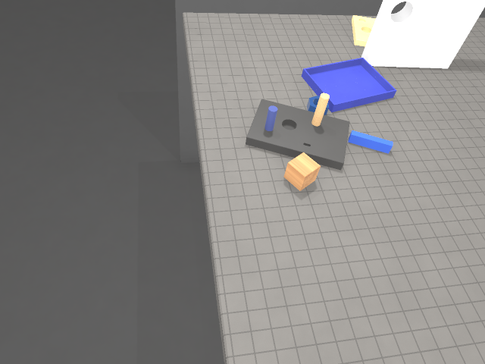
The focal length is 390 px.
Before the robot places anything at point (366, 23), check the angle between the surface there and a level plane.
around 4°
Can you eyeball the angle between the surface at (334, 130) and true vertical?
around 90°
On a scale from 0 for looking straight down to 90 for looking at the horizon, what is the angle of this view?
around 39°
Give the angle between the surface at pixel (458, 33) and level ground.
around 90°
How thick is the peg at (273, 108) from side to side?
around 13 mm
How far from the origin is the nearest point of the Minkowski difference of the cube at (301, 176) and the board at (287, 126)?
around 16 mm
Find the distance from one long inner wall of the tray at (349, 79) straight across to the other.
around 100 mm
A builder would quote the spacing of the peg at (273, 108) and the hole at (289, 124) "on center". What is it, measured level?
around 35 mm
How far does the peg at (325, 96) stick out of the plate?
around 54 mm
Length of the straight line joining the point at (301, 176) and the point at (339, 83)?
around 274 mm
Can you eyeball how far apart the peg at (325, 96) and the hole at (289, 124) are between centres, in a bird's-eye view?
around 44 mm
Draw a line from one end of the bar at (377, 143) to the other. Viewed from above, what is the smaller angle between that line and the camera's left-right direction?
around 17°
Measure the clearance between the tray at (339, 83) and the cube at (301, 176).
around 146 mm
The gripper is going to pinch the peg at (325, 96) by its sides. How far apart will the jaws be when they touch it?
around 14 mm
